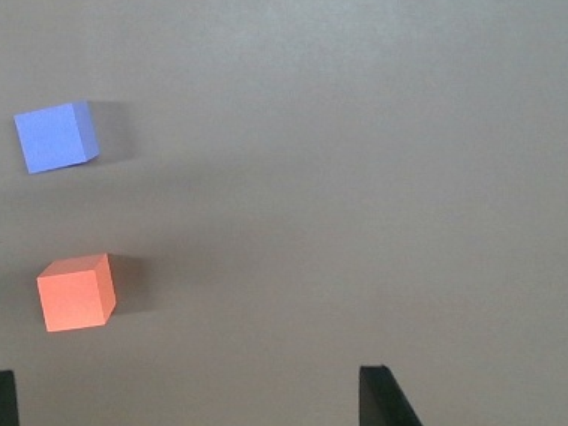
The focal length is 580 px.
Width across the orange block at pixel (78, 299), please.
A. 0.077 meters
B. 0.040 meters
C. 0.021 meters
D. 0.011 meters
A. 0.077 meters
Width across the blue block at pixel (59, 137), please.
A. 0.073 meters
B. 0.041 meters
A. 0.073 meters
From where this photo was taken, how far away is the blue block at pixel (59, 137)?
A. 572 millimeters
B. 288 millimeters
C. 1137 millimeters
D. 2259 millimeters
A. 572 millimeters
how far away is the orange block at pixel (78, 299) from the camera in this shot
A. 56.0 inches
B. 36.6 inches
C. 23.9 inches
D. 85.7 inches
C. 23.9 inches
